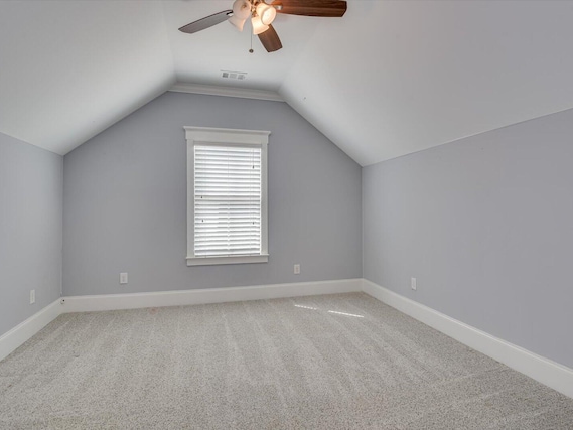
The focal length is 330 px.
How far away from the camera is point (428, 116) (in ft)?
9.75

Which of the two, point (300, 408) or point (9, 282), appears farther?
point (9, 282)

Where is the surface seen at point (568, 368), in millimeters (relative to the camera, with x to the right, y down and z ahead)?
(1816, 985, 2071)

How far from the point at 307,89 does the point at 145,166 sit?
2.18 m

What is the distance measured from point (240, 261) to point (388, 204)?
2.04 meters

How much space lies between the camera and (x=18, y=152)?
3.01 metres

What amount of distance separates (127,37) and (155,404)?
2639 millimetres

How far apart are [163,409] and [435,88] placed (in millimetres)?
2988

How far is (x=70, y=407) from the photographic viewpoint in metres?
2.07

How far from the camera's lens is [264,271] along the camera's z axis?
448 cm

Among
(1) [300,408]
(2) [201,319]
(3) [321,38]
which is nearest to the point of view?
(1) [300,408]

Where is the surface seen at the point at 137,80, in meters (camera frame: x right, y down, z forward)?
(-1.48, -1.34, 3.37)

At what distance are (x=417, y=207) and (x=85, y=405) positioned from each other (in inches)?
131

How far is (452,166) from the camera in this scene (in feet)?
10.1

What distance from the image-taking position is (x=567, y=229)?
2083 millimetres

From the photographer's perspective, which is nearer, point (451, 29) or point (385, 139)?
point (451, 29)

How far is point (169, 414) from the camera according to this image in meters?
1.98

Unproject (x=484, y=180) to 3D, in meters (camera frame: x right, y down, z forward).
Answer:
(1.66, -0.29, 2.71)

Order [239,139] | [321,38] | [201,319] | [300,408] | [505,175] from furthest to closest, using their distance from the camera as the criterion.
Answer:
[239,139] → [201,319] → [321,38] → [505,175] → [300,408]

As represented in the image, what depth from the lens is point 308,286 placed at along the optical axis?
4581mm

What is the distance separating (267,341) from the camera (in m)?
3.03

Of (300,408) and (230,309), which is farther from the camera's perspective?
(230,309)

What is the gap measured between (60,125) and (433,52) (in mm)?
3316
